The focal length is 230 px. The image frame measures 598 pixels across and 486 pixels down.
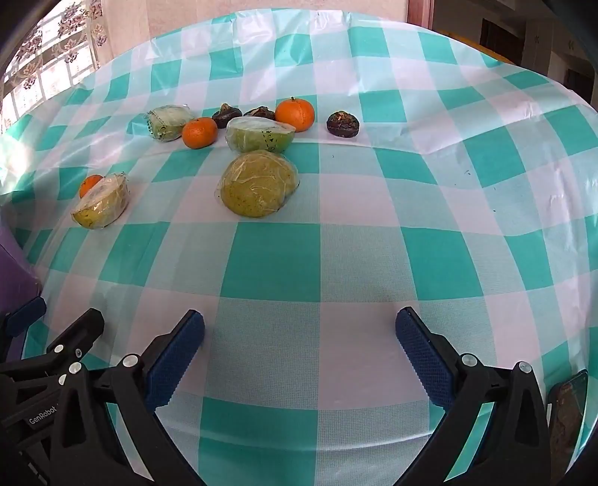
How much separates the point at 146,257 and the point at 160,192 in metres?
0.074

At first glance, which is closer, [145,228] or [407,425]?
[407,425]

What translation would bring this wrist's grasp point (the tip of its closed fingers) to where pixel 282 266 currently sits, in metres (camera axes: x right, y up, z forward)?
(-0.012, 0.026, 0.006)

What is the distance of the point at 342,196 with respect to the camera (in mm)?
170

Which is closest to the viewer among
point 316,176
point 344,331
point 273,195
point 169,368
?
point 169,368

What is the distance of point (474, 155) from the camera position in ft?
0.573

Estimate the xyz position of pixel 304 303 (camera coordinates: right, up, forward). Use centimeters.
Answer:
(0.2, -2.9, 12.2)

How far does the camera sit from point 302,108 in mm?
213

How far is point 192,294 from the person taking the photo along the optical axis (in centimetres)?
12.4

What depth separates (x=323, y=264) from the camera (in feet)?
0.444

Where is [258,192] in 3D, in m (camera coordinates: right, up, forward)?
(-0.028, 0.037, 0.148)

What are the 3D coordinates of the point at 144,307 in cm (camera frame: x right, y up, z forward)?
(-9.8, -3.7, 11.7)

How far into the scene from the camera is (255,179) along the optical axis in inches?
5.78

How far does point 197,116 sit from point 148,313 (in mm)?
292

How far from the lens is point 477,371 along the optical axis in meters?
0.050

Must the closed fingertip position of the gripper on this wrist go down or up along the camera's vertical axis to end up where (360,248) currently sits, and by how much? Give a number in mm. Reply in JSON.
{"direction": "up", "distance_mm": 37}

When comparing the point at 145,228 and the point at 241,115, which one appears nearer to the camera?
the point at 145,228

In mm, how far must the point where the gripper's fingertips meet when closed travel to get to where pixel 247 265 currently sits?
43

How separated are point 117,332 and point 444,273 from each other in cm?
21.5

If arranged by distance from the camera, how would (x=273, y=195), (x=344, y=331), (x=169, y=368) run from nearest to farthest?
1. (x=169, y=368)
2. (x=344, y=331)
3. (x=273, y=195)

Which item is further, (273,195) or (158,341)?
(273,195)

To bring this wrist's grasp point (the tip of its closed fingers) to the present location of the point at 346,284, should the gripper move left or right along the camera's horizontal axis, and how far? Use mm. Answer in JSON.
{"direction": "right", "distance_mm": 25}

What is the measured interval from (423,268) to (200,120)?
252 mm

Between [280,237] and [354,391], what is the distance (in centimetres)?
10.0

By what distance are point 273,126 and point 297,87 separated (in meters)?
0.150

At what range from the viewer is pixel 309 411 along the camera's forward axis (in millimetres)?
88

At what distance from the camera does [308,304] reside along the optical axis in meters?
0.121
